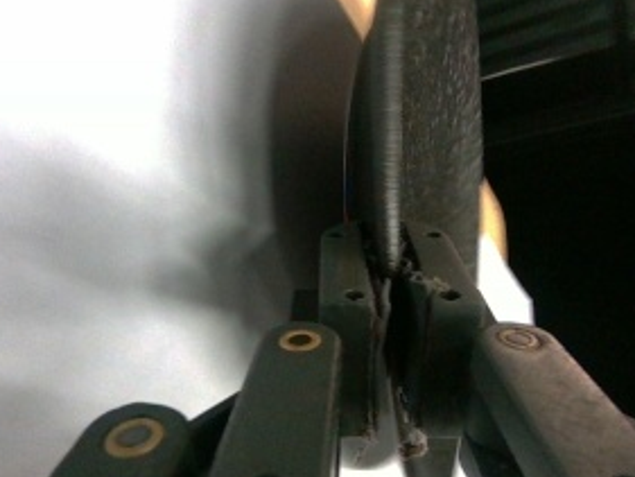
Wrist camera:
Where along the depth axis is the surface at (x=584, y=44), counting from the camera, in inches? About 54 inches from the camera.
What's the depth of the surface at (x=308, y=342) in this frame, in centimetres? 7 centimetres, roughly.
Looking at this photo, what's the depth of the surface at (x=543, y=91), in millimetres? Roughly 1389 millimetres.
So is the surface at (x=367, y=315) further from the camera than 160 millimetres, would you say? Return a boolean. false
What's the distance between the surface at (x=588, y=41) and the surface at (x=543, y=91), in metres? My estimate is 0.19 metres.
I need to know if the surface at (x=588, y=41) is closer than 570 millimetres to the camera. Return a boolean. false
